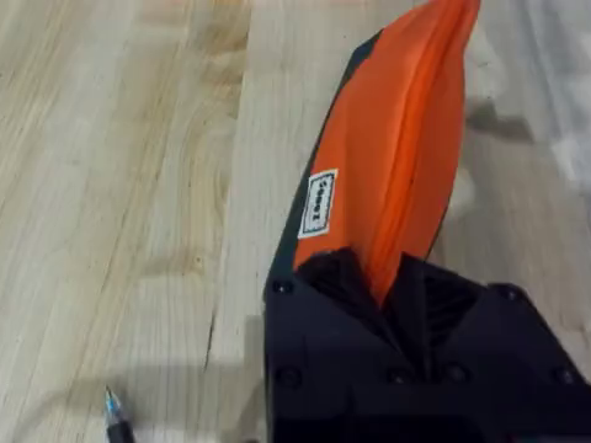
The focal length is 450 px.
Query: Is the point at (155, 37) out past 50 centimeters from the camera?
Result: No.
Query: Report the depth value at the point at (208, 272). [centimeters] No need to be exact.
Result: ~26 centimeters.
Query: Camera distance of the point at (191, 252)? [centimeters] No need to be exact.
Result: ~27 centimeters.
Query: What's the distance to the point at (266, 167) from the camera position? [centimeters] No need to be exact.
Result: ~30 centimeters.
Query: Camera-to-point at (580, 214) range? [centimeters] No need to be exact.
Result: ~30 centimeters.
